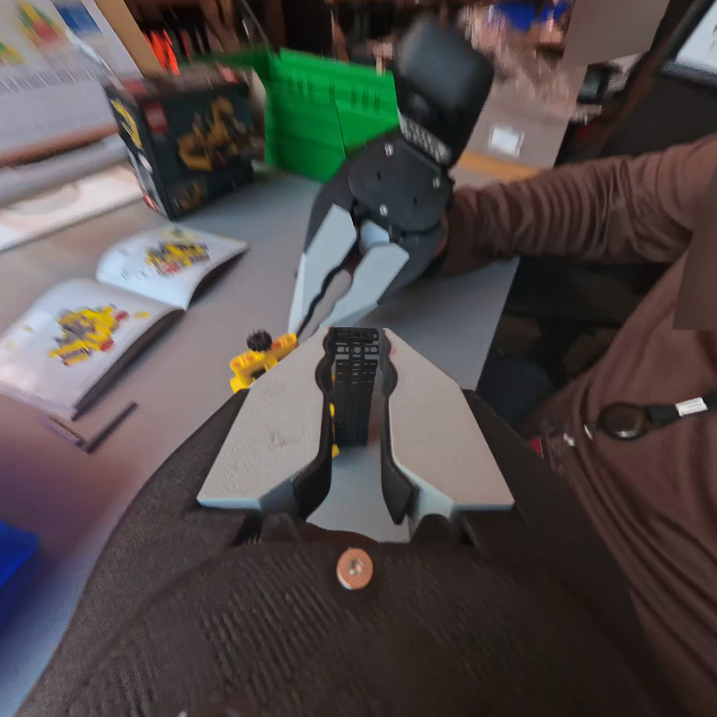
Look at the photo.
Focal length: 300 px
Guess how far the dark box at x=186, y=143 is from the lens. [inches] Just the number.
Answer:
13.1
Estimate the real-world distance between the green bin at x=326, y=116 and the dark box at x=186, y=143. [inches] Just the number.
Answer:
6.9
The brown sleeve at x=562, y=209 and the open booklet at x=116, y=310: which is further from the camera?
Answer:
brown sleeve
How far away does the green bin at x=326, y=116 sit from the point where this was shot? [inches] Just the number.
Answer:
15.3
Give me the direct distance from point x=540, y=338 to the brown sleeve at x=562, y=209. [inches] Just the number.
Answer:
7.4
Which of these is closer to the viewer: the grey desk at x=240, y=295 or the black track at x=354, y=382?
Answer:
black track
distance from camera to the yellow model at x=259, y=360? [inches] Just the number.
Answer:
6.4
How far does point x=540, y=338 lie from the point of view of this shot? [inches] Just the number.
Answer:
17.7
